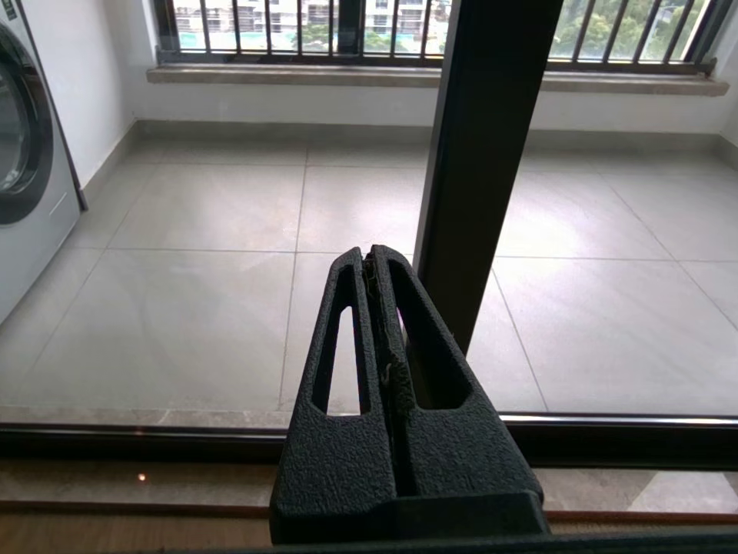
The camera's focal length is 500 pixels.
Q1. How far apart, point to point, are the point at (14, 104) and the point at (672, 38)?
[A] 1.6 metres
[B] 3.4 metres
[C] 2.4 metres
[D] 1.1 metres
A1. [C] 2.4 metres

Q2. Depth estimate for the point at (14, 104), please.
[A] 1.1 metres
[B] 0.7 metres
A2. [A] 1.1 metres

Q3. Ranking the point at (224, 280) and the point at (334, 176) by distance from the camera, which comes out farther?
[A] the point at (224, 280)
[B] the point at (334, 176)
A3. [B] the point at (334, 176)

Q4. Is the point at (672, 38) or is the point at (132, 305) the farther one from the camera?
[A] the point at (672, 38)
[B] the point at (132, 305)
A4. [A] the point at (672, 38)

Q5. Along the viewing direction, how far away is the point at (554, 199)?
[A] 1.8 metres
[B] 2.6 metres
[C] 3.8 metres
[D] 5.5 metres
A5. [A] 1.8 metres

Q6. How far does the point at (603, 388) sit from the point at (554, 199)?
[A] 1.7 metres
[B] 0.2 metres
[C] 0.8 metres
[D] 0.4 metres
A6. [C] 0.8 metres

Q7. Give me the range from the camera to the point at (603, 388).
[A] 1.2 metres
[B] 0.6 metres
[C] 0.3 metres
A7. [A] 1.2 metres

